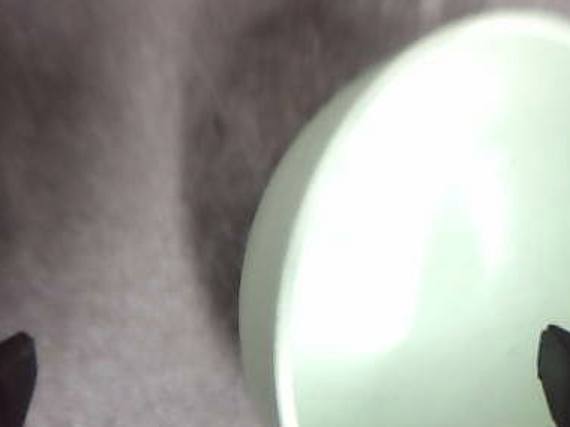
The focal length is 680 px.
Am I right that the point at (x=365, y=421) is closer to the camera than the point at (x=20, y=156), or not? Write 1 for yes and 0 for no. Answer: 0
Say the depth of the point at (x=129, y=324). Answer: 0.169 meters
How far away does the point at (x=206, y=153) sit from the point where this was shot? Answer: 0.176 meters
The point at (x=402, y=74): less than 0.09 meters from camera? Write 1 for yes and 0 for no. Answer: 0
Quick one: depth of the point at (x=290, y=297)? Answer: 0.128 meters
